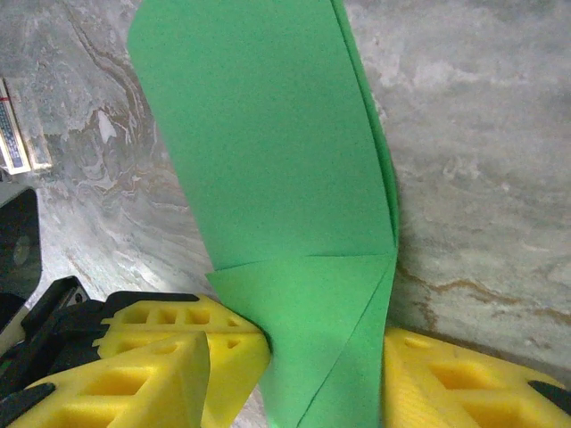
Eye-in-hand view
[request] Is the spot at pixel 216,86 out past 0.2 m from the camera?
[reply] No.
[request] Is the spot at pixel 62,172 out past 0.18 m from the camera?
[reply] Yes.
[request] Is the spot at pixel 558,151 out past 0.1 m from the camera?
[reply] No.
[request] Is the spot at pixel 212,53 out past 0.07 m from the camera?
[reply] Yes.
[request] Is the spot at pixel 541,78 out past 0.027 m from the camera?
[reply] Yes.
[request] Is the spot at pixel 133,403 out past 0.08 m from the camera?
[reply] No.
